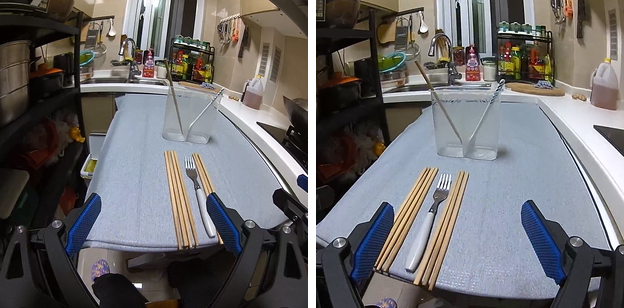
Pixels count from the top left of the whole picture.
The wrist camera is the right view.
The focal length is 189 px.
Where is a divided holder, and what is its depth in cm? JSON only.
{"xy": [466, 122], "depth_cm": 40.0}
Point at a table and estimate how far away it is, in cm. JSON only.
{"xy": [503, 200], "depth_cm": 30.4}
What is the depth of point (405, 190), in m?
0.338
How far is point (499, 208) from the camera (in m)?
0.287
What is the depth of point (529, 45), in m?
1.114
